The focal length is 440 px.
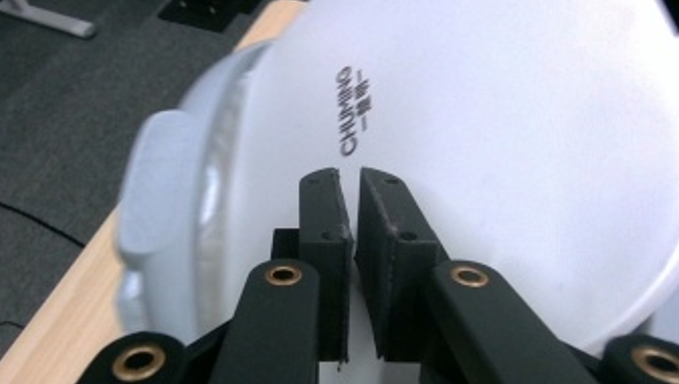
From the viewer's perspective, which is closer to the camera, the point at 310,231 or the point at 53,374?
the point at 310,231

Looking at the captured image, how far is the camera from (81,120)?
4.539 feet

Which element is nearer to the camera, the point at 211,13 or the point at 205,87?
the point at 205,87

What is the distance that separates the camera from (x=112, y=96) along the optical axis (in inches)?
56.63

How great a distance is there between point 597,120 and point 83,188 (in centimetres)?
141.2

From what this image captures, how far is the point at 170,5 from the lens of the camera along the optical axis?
1692 mm

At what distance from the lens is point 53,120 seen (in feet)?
4.541

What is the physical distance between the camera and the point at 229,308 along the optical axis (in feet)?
0.459

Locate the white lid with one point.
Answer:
[508,136]

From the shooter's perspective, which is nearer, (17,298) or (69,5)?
(17,298)

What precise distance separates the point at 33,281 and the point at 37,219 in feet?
0.628

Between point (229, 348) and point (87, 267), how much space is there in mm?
431

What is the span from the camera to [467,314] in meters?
0.064

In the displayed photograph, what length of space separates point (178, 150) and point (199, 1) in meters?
1.751

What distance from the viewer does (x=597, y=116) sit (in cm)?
9.9

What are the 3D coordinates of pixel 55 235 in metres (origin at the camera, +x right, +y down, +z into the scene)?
(-0.796, 0.122, 1.175)

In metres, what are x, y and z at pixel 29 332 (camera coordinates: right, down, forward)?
(-0.283, 0.128, 0.383)

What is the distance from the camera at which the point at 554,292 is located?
0.096 metres
